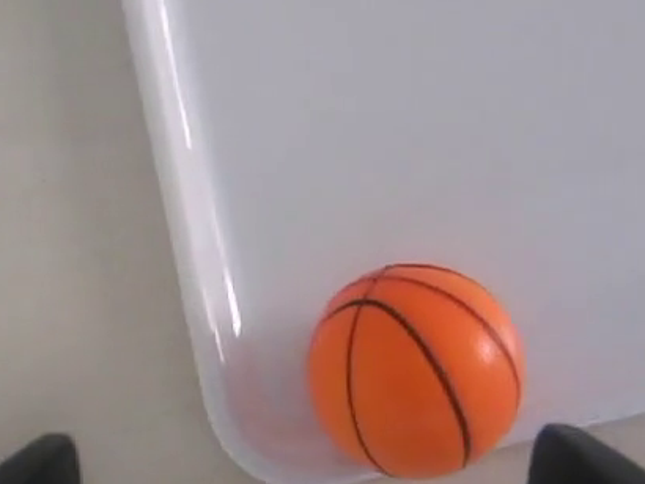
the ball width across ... 6 centimeters
